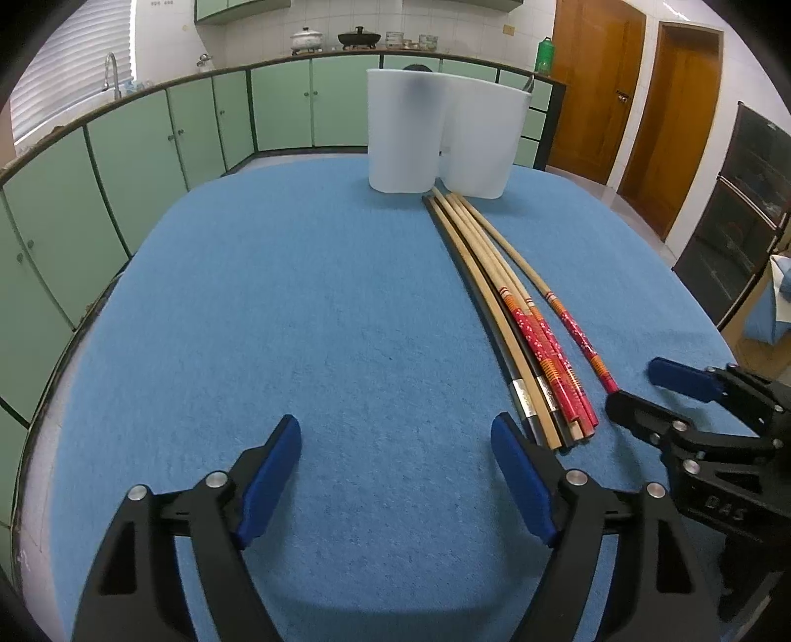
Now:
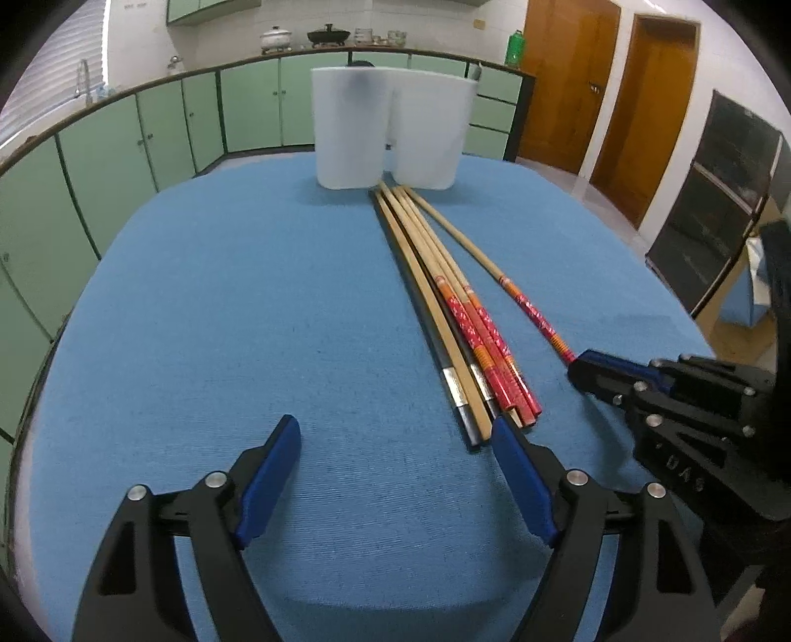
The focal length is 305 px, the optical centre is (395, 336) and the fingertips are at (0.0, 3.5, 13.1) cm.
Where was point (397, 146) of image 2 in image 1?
[451, 153]
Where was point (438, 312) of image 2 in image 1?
[504, 324]
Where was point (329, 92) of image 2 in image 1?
[386, 94]
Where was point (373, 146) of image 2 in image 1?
[429, 152]
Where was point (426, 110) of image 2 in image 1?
[483, 119]
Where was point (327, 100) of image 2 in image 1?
[383, 103]
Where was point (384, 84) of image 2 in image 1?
[444, 90]
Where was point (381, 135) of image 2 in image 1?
[437, 141]
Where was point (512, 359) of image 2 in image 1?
[573, 373]
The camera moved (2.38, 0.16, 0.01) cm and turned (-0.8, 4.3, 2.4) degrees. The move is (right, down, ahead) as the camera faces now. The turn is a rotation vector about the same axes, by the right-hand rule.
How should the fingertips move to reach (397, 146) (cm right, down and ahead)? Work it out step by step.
Match in image 1: (451, 153)
Lens distortion: too large to triangulate
Estimated depth ≈ 24.2 cm
Right of the camera ≈ 0.2 cm
Down from the camera ≈ -17.6 cm
Offset = (right, down, depth) − fingertips = (0.2, -17.6, 24.2) − (0.0, 3.5, 13.1) = (0.2, -21.1, 11.1) cm
Between the fingers? no
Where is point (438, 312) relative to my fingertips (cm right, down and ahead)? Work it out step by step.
Match in image 1: (504, 324)
Lens distortion: too large to triangulate
Estimated depth ≈ 16.0 cm
Right of the camera = (x − centre x) × depth ÷ focal length = (438 − 395) × 16.0 ÷ 305 = 2.3 cm
Down from the camera = (y − centre y) × depth ÷ focal length = (312 − 336) × 16.0 ÷ 305 = -1.3 cm
Offset = (right, down, depth) − fingertips = (2.3, -1.3, 16.0) − (0.0, 3.5, 13.1) = (2.3, -4.8, 2.9) cm
Between the fingers? no
